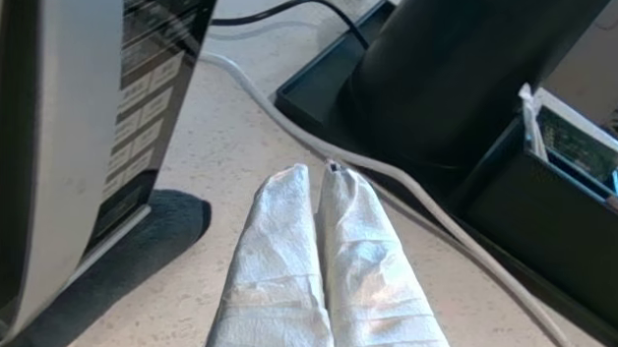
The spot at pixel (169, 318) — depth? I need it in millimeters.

366 millimeters.

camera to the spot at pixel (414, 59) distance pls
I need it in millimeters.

490 millimeters.

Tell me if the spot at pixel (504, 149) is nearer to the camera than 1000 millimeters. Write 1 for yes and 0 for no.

1

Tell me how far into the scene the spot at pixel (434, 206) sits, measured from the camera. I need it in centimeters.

48.9 centimeters.

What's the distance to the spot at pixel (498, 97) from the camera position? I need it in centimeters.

48.2 centimeters.

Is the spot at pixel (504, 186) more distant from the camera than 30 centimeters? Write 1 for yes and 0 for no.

1

